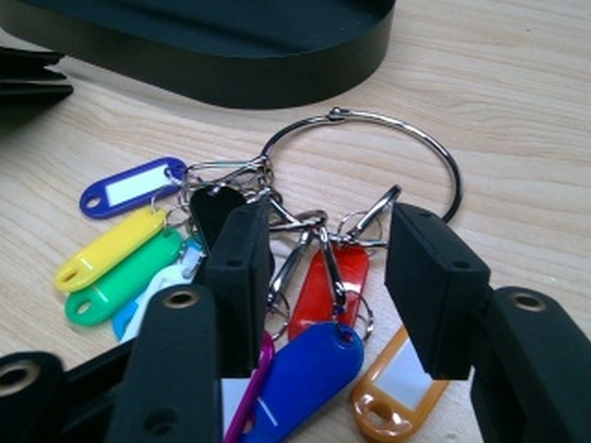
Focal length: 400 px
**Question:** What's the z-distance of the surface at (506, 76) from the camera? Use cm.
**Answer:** Approximately 22.5 centimetres.

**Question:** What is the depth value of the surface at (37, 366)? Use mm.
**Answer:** Approximately 58 millimetres.

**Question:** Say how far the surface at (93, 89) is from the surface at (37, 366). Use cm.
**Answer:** Approximately 20.3 centimetres.

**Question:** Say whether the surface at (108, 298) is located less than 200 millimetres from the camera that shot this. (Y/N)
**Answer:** Y.

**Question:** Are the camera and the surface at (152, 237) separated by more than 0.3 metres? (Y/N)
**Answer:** N.

